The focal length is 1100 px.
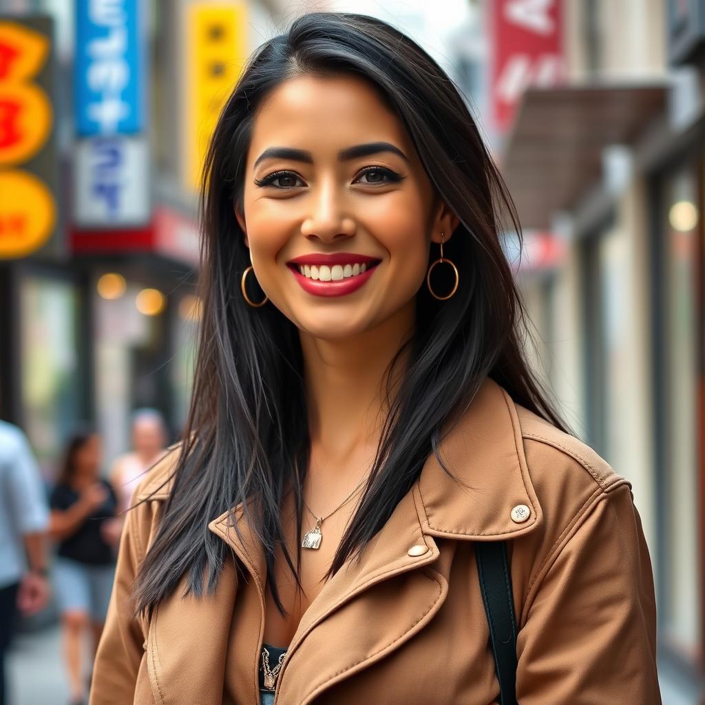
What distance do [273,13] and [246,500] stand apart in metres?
21.6

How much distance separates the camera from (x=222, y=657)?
1919mm

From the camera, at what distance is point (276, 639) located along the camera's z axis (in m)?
1.96

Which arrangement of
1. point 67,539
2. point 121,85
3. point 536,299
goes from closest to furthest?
point 67,539 → point 121,85 → point 536,299

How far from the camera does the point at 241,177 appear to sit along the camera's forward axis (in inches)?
84.5

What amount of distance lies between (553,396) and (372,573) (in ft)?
2.20

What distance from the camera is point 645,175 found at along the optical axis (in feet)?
25.2

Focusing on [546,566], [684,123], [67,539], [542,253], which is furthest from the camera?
[542,253]

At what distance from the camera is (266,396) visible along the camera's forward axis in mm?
2238

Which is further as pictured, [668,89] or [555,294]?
[555,294]

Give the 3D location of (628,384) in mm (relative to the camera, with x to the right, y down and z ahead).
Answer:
(2061, 239, 8211)

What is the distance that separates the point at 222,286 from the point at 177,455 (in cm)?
37

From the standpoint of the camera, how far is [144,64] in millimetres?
9875

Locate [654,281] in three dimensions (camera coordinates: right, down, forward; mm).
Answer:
(2113, -499, 7688)

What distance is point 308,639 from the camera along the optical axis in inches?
72.4

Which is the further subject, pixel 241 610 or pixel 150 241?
pixel 150 241

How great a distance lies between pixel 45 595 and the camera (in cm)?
621

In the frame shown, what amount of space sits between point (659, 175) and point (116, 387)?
8392mm

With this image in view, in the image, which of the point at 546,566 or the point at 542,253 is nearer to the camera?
the point at 546,566

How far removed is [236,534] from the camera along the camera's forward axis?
2.02 m

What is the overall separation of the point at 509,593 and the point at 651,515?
20.8 feet

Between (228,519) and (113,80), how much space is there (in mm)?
8251

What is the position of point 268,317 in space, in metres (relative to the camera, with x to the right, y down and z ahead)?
(-0.18, -0.07, 2.32)
